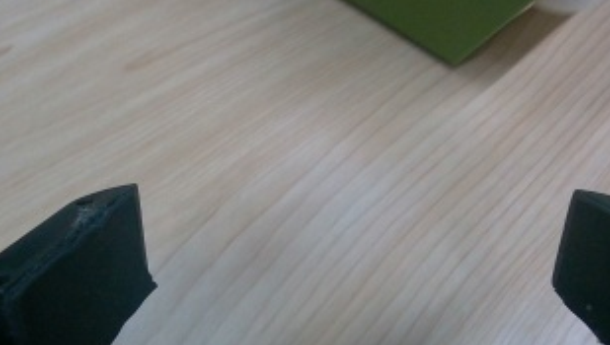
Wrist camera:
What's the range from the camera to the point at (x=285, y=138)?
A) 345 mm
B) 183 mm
B)
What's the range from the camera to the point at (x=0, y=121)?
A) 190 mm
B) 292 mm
A)
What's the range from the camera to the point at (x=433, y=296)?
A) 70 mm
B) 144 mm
B)
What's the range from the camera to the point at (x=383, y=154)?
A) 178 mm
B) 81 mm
A)
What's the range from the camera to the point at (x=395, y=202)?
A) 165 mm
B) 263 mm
A)
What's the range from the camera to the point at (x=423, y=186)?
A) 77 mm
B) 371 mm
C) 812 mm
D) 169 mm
D)
